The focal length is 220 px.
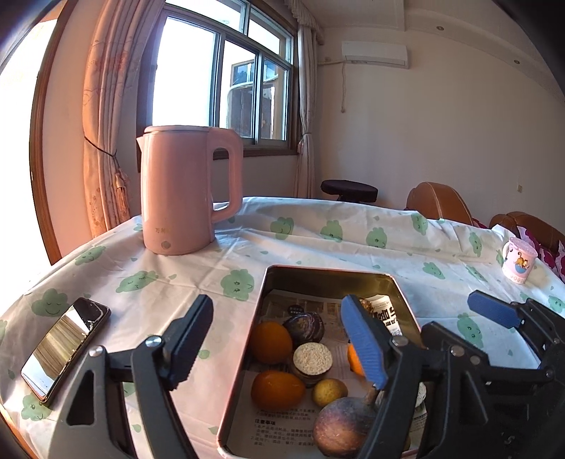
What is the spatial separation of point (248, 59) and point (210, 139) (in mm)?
1740

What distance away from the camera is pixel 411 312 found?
0.547 ft

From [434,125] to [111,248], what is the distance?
2765 millimetres

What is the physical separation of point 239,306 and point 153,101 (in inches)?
43.71

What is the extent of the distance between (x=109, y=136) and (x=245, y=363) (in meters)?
0.907

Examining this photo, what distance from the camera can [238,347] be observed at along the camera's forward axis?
184 millimetres

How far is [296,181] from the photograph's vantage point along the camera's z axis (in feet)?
7.691

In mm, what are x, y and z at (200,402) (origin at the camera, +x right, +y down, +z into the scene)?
(-59, 126, 127)

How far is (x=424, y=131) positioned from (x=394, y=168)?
1.986 ft

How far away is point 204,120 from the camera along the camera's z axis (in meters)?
1.222

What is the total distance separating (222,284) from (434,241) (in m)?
0.421

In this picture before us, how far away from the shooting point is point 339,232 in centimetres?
40.4

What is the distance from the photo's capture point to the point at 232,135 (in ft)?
1.047

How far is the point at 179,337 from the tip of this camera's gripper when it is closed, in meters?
0.068

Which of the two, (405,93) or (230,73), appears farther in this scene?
(405,93)

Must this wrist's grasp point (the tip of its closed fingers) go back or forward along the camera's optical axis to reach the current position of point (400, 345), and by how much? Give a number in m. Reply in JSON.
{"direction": "back", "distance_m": 0.065}

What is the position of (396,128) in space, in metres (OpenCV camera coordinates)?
(1.340, -1.260, 1.895)

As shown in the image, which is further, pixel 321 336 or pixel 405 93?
pixel 405 93

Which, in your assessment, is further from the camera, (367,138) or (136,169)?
(367,138)

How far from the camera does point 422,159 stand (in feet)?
6.161

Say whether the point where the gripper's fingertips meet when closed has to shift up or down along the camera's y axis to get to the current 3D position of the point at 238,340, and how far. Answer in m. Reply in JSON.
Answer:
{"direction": "down", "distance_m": 0.061}

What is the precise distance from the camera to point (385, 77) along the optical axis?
1690mm

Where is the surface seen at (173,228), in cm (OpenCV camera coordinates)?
(-16.8, -2.1, 32.3)

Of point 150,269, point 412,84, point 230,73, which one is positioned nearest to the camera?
point 150,269

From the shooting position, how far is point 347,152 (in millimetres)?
2279

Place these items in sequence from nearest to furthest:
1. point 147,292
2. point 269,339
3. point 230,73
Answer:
point 269,339 → point 147,292 → point 230,73

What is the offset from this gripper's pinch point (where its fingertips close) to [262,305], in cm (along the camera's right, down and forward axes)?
(-1.5, 3.7, 10.4)
